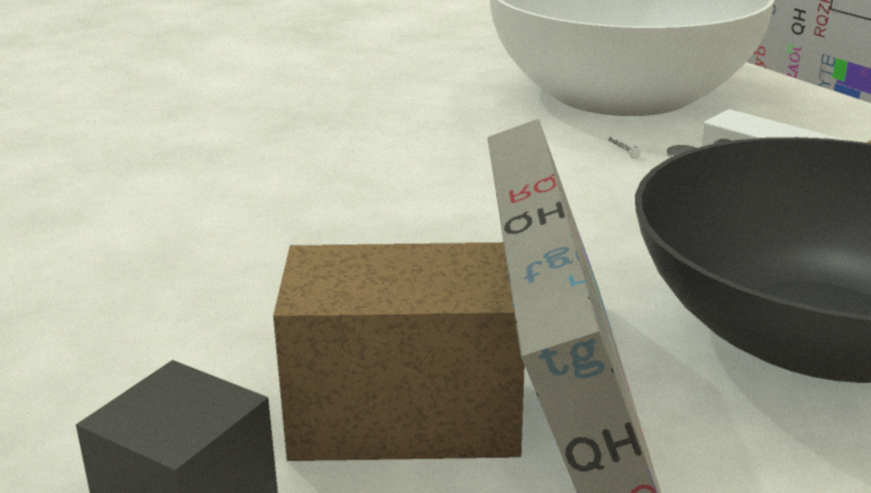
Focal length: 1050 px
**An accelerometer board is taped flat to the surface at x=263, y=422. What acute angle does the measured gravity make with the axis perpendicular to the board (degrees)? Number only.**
90

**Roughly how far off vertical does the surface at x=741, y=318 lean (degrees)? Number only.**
26

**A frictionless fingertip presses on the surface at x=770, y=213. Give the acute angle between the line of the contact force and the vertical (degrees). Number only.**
52

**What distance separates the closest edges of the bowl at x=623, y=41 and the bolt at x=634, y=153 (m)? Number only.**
0.031

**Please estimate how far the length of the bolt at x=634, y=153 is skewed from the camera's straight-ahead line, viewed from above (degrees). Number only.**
27

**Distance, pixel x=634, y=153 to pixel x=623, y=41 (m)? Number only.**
0.067

